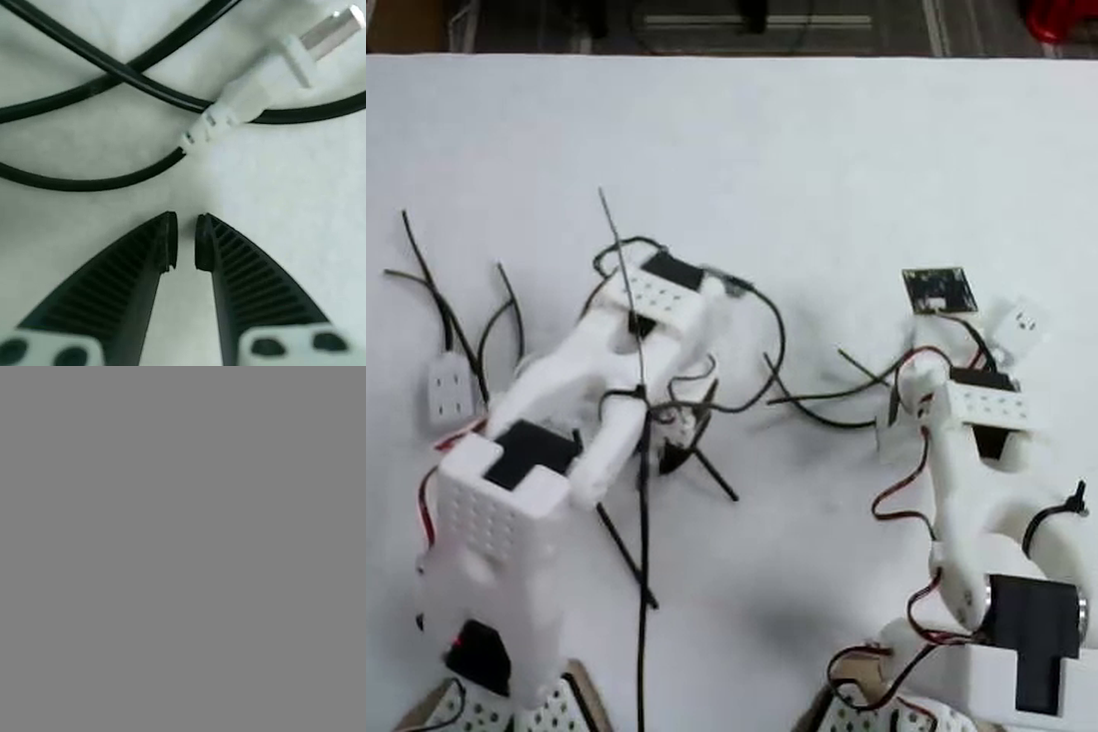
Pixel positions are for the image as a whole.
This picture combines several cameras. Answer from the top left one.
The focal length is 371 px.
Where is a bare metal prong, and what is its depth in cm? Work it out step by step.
Location: (332, 26)
Edges: (308, 49), (361, 11)
Apparent size = √((361 - 308)² + (49 - 11)²) = 65 px
Real size ≈ 1.5 cm
Depth = focal length × real size / apparent size = 371 × 1.5 / 65 = 8.6 cm
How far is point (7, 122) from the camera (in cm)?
10.9
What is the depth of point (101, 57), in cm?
9.4
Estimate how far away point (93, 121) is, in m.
0.110
